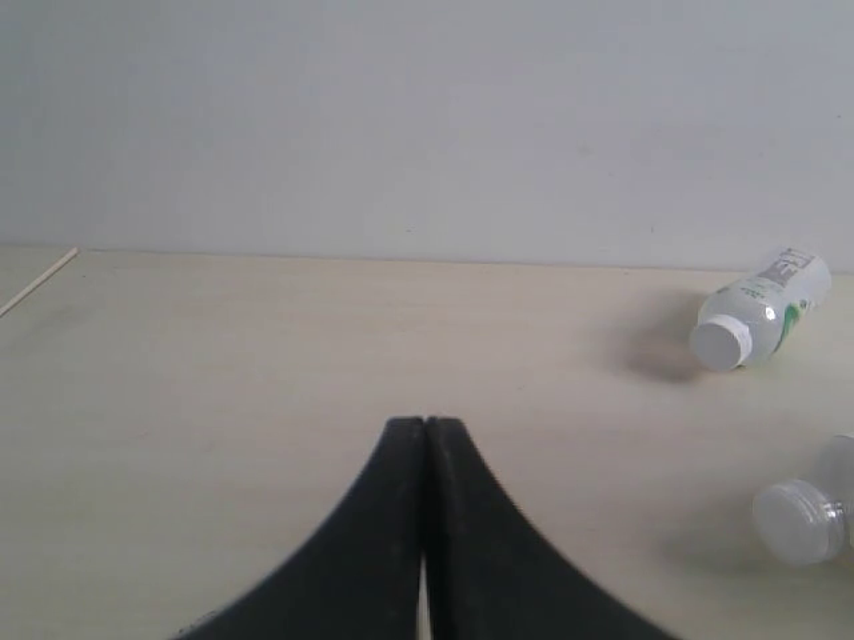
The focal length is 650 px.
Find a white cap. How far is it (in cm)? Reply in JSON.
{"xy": [722, 343], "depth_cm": 49.0}
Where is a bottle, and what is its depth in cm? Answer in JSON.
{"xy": [745, 320], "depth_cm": 49.7}
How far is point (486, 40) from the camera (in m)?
0.595
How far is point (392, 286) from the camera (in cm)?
65.1
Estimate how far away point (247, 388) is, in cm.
49.4
